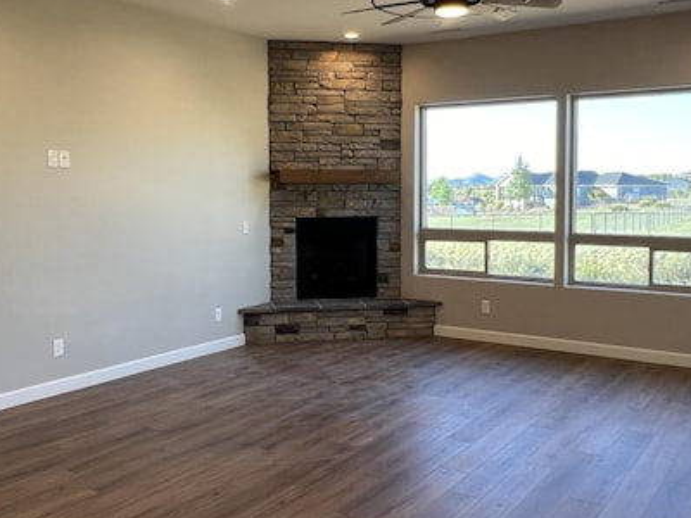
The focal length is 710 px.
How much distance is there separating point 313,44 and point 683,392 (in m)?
4.37

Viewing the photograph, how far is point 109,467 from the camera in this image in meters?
3.71

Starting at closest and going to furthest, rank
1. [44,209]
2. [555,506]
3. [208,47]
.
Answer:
1. [555,506]
2. [44,209]
3. [208,47]

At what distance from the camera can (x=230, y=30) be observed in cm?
623

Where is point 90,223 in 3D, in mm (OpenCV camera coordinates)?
(-1875, -263, 5206)

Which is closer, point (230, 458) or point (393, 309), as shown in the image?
point (230, 458)

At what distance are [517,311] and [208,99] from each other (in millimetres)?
3383

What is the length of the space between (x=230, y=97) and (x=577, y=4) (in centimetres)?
302

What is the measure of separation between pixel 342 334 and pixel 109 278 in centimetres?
232

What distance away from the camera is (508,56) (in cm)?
635

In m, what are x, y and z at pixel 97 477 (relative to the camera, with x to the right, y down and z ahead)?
(-1.24, 1.09, 3.58)

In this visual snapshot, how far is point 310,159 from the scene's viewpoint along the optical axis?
268 inches

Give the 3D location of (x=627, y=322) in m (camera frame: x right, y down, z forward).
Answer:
(2.39, 0.53, 6.00)

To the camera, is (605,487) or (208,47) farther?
(208,47)

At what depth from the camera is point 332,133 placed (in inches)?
268

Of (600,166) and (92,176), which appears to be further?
(600,166)

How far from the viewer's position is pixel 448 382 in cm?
529

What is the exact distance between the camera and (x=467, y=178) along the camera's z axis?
6.85 metres

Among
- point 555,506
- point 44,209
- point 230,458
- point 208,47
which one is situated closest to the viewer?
point 555,506

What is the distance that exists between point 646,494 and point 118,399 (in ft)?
11.0

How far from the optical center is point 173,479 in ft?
11.7

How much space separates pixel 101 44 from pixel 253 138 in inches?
69.8

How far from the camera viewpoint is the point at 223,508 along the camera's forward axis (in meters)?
3.23
